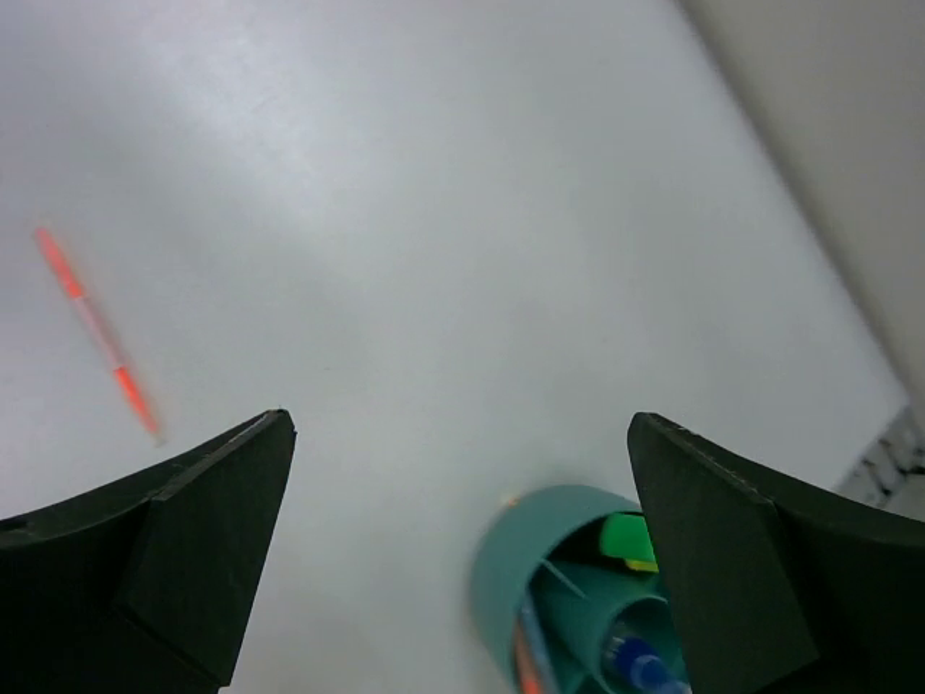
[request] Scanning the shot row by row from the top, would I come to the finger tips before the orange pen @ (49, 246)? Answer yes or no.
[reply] no
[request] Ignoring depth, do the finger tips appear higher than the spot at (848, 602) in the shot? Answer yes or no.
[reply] yes
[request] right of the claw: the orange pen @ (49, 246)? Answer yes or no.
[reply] no
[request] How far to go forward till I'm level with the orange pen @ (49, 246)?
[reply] 0.18 metres
